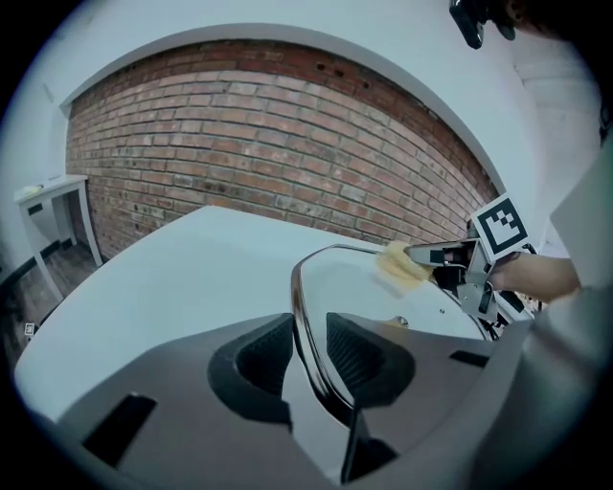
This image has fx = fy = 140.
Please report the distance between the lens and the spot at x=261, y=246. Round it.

About 12in.

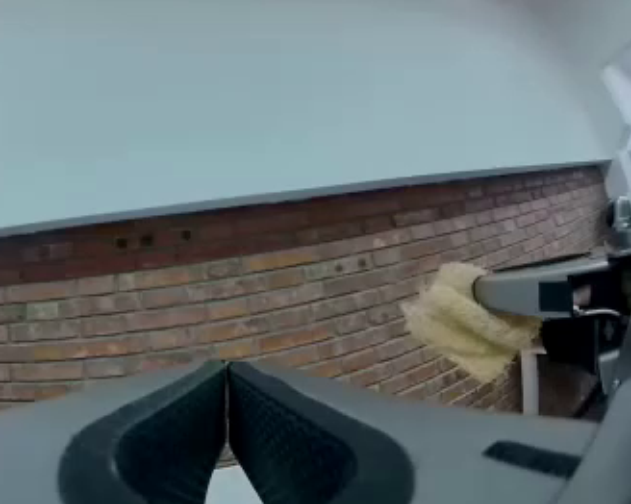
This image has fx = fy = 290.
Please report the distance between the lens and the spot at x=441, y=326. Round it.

About 10in.

